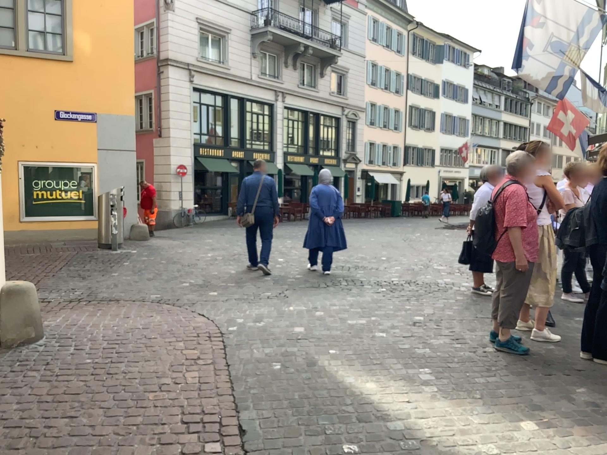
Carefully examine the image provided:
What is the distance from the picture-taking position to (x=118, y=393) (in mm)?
3229

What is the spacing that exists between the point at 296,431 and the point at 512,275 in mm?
2167

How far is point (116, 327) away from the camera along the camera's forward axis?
4574 mm

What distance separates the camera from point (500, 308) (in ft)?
13.3

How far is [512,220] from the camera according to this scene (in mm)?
3861

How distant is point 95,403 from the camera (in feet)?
10.1

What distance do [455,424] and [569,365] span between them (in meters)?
1.39

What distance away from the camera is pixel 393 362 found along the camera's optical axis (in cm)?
375

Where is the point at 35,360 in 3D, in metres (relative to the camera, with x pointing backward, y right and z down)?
(-3.72, -1.92, 0.97)

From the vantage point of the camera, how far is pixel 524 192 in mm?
3875

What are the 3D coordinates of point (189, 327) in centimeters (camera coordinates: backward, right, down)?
(-467, -100, 91)

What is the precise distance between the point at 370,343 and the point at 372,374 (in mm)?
653

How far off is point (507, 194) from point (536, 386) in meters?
1.40

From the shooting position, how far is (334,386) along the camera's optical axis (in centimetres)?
337

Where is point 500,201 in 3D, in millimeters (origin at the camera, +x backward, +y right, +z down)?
(-3951, 1567, -204)

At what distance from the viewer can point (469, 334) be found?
435cm
